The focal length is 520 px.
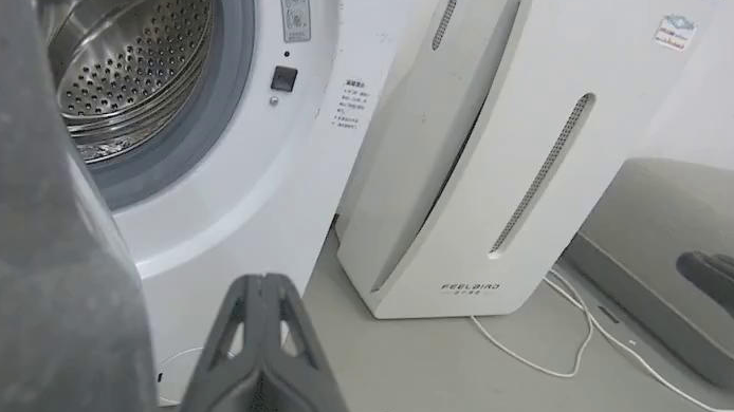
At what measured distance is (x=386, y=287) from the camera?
3.240 ft

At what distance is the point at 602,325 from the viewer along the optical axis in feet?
4.34

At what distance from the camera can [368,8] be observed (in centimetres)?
47.3

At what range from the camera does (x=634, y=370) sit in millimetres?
1204

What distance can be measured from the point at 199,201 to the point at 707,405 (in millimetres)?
1192

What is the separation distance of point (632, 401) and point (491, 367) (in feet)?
1.02

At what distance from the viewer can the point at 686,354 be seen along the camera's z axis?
4.118 feet

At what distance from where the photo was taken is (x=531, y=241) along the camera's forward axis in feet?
3.44

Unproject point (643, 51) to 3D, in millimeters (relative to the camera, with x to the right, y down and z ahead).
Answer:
(414, -233, 886)

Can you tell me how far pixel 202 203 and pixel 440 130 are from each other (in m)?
0.48

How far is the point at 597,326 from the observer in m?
1.31

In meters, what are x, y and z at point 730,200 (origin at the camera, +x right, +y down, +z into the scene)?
(0.824, -0.009, 1.330)

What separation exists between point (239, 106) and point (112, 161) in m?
0.14

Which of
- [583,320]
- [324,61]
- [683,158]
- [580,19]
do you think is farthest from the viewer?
[683,158]

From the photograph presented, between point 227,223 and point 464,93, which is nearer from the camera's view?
point 227,223

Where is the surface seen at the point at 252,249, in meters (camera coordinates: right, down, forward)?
(-0.128, 0.048, 0.559)

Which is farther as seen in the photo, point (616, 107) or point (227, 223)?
point (616, 107)

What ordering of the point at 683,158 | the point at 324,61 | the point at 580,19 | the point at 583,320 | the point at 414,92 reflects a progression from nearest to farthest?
the point at 324,61 → the point at 580,19 → the point at 414,92 → the point at 583,320 → the point at 683,158

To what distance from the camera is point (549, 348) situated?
3.841 feet

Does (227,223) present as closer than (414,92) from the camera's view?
Yes

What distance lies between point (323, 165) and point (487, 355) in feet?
2.27

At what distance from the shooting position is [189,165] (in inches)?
19.47

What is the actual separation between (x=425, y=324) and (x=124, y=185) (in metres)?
0.75
